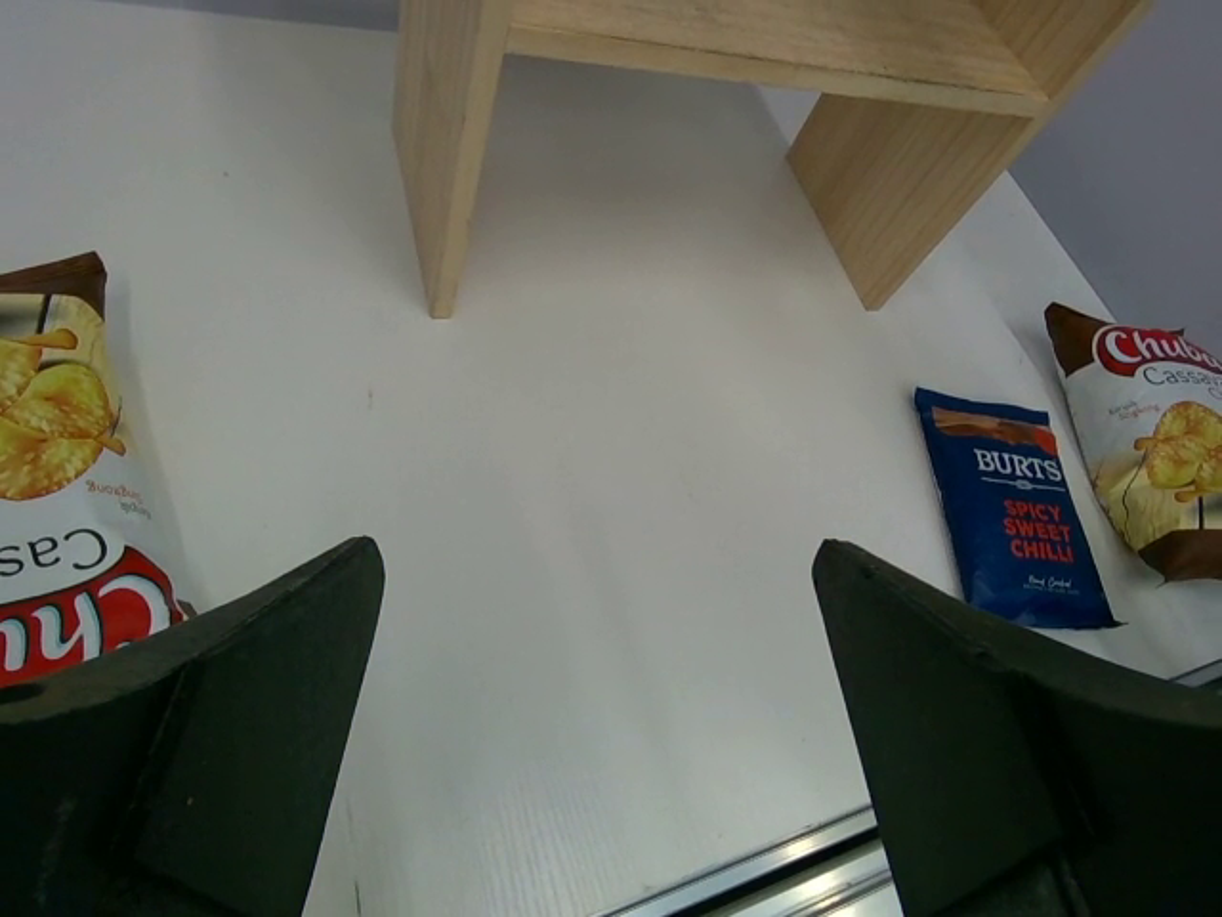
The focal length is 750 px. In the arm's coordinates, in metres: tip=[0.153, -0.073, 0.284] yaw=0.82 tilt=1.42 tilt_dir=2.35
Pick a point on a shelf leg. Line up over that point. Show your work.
Shelf leg: pixel (451, 39)
Where the gripper would land: (449, 775)
Error right in the picture ≈ -0.060 m
Error up in the picture ≈ 0.332 m
Picture right, in the arm's axes = (cos(yaw), sin(yaw)) = (cos(0.82), sin(0.82)) = (0.682, 0.731)
Picture up, in the arm's axes = (-sin(yaw), cos(yaw)) = (-0.731, 0.682)
Move = error right × picture right + error up × picture up = -0.060 × (0.682, 0.731) + 0.332 × (-0.731, 0.682) = (-0.284, 0.183) m
Goal = tip + move = (0.153, -0.073) + (-0.284, 0.183) = (-0.131, 0.110) m
Distance to move = √((-0.284)² + 0.183²) = 0.338 m
Already lined up (within 0.02 m)? 0.338 ≥ 0.02, so no
